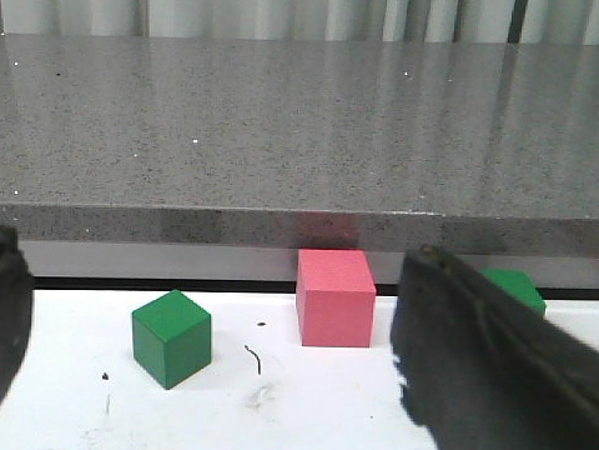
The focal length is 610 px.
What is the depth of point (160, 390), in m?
0.49
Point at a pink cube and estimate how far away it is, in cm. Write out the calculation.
Pixel: (337, 291)
Opposite edges: (335, 250), (335, 345)
Apparent size = 345 - 250 = 95 px
Physical size ~ 8.1 cm
Distance from the camera = focal length * physical size / apparent size = 610 * 8.1 / 95 = 52.0 cm
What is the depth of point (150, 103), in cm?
82.6
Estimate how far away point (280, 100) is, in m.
0.84
